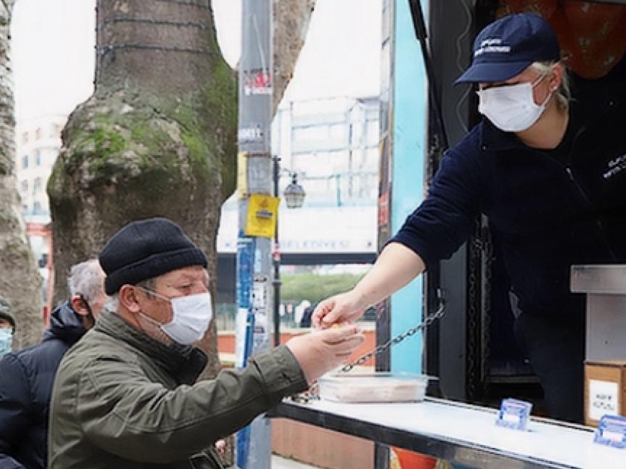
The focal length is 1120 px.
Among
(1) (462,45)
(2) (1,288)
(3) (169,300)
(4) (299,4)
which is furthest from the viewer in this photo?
(4) (299,4)

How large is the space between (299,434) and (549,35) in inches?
429

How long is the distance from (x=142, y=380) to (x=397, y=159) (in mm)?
2546

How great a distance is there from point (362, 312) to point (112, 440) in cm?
103

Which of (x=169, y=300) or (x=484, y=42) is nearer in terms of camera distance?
(x=169, y=300)

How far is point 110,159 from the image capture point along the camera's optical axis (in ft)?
19.7

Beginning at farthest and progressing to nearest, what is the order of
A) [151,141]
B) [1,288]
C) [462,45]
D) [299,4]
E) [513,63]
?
[299,4], [1,288], [151,141], [462,45], [513,63]

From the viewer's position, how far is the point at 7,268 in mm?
9603

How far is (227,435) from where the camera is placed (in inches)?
94.4

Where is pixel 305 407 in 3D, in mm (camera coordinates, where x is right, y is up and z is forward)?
(-23, -509, 3291)

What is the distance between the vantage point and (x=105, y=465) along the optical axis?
248 cm

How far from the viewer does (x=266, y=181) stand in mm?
5315

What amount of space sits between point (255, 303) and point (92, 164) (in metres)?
1.37

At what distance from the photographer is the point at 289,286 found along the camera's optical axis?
1502 inches

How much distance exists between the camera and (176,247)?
272cm

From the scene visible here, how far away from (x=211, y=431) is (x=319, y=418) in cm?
88

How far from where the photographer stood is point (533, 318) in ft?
12.1

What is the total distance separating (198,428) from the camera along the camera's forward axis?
2.35 metres

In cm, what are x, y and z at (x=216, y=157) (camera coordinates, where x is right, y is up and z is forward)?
(-56, 45, 659)

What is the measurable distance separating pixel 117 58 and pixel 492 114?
3677mm

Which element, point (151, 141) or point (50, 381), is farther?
point (151, 141)

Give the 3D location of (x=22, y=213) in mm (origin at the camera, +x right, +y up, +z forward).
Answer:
(-2608, 184, 10081)

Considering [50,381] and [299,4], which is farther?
[299,4]
